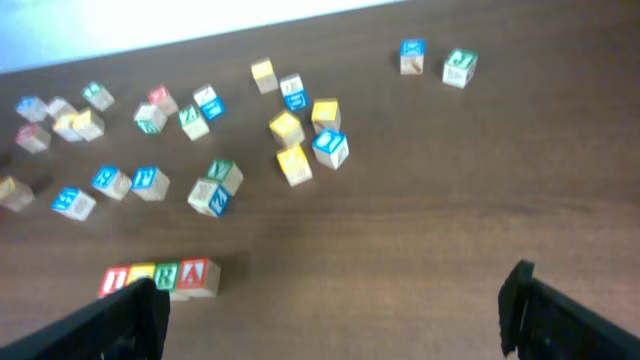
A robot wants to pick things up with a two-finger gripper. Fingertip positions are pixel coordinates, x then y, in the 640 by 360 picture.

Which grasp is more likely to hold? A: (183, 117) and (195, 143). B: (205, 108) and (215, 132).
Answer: A

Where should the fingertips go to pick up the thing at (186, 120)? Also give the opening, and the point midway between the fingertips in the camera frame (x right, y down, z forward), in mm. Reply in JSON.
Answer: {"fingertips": [[183, 135], [211, 122]], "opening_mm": 44, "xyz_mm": [-176, -73, 478]}

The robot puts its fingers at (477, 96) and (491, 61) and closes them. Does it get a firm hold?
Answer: No

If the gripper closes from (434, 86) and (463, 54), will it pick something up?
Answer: Yes

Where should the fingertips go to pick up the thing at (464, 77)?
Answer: [[439, 68], [478, 79]]

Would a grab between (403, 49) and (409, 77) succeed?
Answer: Yes

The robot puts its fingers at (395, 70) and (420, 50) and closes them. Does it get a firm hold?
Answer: Yes

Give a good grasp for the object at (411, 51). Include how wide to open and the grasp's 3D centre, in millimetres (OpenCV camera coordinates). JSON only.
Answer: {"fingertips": [[393, 63], [431, 61]], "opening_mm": 52, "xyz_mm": [135, -166, 459]}

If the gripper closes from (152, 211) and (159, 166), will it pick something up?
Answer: Yes

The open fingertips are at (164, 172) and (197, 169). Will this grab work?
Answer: No

